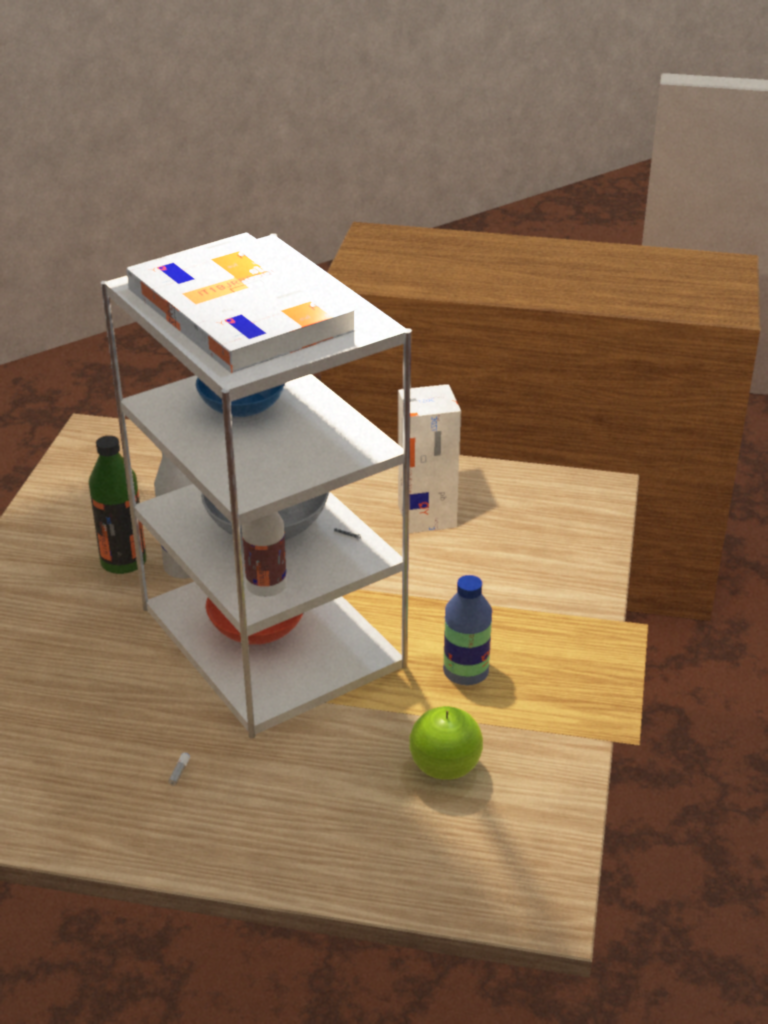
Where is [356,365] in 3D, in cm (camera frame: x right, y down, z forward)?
(-5.7, -30.6, 300.8)

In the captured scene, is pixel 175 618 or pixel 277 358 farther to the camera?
pixel 175 618

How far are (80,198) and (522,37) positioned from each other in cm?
161.9

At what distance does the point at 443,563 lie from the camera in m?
1.972

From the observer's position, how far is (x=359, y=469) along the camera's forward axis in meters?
1.585

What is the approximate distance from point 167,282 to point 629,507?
2.697 ft

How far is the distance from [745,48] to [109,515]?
4265 mm

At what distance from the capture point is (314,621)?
6.072ft

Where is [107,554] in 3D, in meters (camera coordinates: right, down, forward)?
(-0.372, 0.057, 1.939)

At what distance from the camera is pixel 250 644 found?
179.8cm

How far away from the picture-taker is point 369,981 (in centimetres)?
245.6

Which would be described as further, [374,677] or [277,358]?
[374,677]

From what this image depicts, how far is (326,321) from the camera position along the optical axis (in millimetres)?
1494

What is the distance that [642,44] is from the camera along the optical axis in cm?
506.0

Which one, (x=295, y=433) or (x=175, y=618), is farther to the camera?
(x=175, y=618)

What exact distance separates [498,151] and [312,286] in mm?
3522

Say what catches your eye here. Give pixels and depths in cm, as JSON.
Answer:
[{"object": "bottle", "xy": [467, 633], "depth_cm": 172.5}]

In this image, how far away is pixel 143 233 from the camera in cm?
421.8
